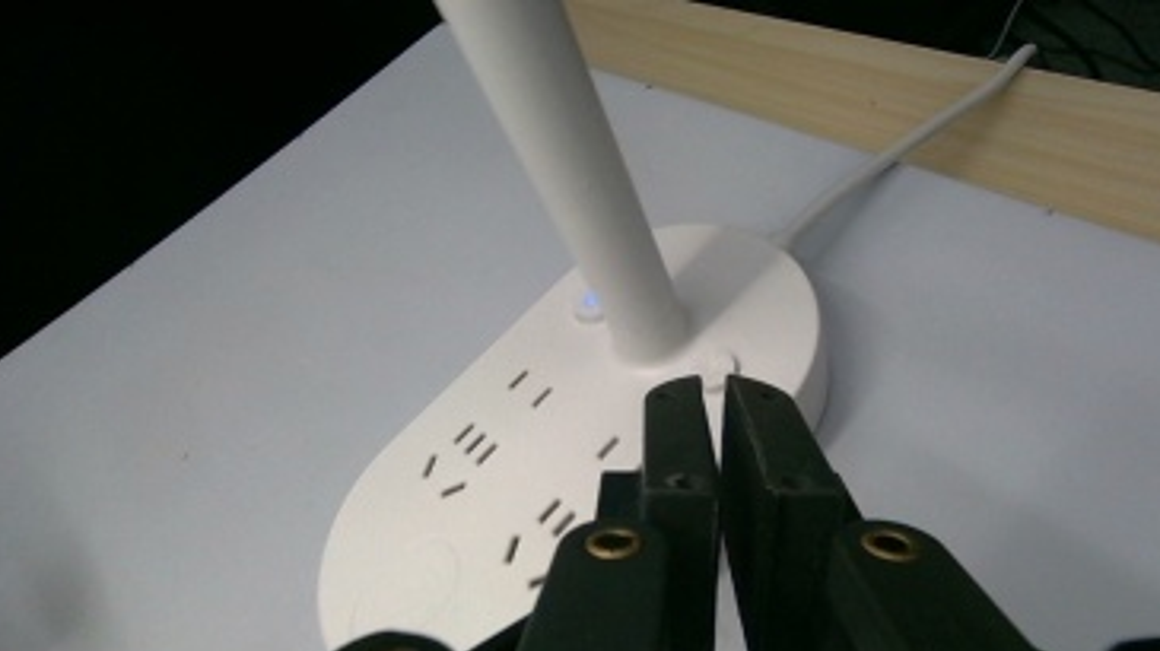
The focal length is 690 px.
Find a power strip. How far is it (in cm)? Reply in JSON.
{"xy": [465, 500], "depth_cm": 20.3}
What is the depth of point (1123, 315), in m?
0.21
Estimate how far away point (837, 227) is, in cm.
26.0
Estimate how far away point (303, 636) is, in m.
0.23
